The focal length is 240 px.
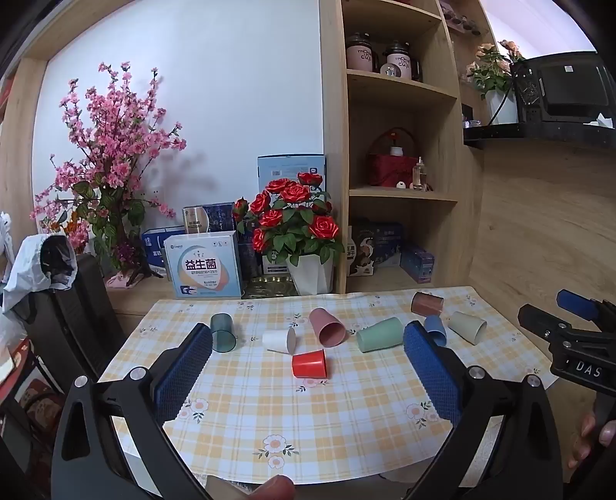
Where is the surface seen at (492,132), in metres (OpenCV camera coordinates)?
(0.547, -0.361, 0.461)

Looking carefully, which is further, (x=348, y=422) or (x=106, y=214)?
(x=106, y=214)

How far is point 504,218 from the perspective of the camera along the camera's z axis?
57.4 centimetres

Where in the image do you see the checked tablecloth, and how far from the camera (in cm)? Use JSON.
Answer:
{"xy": [308, 415], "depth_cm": 36.3}

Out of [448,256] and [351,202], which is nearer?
[448,256]

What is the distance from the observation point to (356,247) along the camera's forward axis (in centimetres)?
93.2

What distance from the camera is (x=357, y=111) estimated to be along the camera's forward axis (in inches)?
34.11

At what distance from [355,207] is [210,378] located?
867 mm

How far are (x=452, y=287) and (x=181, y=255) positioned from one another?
1.021 meters

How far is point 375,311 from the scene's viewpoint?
686 mm

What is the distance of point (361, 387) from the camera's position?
423 millimetres

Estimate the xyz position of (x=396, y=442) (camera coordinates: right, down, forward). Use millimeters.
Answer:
(153, 319, 289)

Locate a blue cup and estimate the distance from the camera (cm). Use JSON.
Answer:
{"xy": [436, 329], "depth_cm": 47.8}

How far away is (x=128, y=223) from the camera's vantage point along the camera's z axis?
95.4cm

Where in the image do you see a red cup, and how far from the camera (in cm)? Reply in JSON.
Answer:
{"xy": [308, 364], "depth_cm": 43.6}

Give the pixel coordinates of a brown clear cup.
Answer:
[426,303]

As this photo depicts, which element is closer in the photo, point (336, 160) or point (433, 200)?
point (336, 160)

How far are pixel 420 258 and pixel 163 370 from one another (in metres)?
0.949

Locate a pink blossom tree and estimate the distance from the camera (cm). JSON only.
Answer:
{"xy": [112, 162], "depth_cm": 60.0}

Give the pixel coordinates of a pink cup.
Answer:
[327,327]

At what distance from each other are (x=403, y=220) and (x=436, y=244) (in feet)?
0.794

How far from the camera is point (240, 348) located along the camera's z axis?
1.781ft

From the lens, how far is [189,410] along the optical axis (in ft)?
1.142
